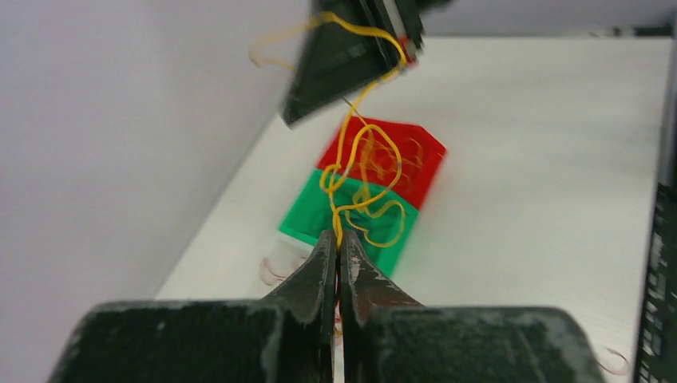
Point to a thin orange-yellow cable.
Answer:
(342,136)

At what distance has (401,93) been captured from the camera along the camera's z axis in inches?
27.58

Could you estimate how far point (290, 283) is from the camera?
0.089 metres

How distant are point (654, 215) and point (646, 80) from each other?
9.58 inches

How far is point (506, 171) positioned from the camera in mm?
541

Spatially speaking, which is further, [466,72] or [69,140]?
[466,72]

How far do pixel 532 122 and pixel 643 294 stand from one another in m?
0.293

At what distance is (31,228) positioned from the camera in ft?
1.590

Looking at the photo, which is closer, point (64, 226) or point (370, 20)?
point (370, 20)

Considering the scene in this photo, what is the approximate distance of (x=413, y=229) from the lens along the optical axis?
1.771ft

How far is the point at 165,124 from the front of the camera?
0.617 metres

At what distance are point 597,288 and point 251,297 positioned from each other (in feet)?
1.617

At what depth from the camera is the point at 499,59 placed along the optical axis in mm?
663

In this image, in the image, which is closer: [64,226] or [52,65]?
[52,65]

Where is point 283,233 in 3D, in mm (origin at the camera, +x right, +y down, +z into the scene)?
(-91, 62, 524)

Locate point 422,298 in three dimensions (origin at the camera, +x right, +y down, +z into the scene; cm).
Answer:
(11.0, 14.9, 48.1)

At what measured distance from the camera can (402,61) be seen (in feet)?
0.709

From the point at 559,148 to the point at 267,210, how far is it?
1.664 feet
